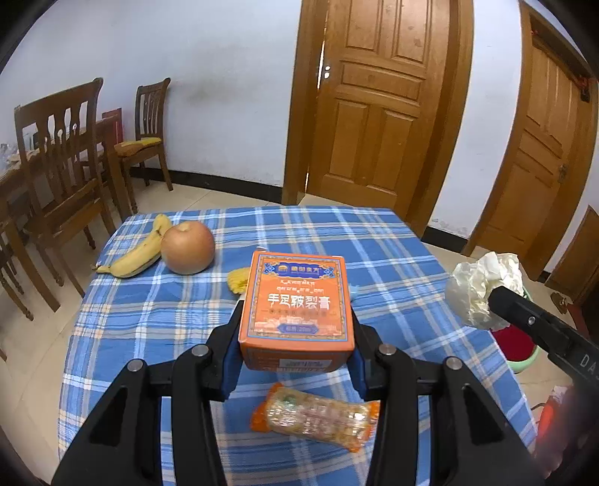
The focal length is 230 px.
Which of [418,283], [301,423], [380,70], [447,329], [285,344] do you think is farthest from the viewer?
[380,70]

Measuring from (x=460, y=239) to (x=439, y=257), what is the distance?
0.726 ft

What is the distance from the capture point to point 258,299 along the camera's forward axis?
8.9cm

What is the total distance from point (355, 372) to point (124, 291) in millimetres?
292

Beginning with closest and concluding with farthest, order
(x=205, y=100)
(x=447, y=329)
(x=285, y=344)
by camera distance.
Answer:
(x=285, y=344) → (x=447, y=329) → (x=205, y=100)

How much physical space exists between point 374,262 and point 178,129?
1.75m

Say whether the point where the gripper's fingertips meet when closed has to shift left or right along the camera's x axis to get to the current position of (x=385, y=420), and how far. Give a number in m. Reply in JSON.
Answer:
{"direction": "right", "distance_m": 0.024}

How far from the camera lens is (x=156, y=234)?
0.920ft

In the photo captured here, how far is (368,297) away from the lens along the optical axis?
0.28 m

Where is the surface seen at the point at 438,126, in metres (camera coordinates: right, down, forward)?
(0.851, -0.725, 1.056)

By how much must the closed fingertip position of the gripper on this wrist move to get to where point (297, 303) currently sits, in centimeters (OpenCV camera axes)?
(0.0, -1.3, -4.3)

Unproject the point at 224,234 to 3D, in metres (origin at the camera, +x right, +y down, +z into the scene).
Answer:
(-0.114, -0.020, 0.349)

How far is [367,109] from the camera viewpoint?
121.9cm

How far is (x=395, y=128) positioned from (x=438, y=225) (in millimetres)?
681

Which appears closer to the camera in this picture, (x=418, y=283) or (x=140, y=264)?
(x=140, y=264)

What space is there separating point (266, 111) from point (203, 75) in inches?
21.83

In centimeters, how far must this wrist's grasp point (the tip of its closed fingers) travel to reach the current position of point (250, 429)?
12.5

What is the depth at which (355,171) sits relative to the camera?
4.898 feet

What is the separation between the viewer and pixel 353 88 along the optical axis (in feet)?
3.83

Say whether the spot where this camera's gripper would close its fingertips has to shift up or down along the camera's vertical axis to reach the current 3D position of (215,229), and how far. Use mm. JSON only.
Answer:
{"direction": "up", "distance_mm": 64}

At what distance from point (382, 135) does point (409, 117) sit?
22.4 cm

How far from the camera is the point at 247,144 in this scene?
4.503 feet

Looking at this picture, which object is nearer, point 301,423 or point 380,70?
point 301,423

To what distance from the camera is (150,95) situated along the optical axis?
1198 mm

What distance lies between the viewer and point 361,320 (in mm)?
249

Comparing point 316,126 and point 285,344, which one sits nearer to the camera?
point 285,344

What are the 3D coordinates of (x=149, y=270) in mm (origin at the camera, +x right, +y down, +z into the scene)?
(-203, 32, 269)
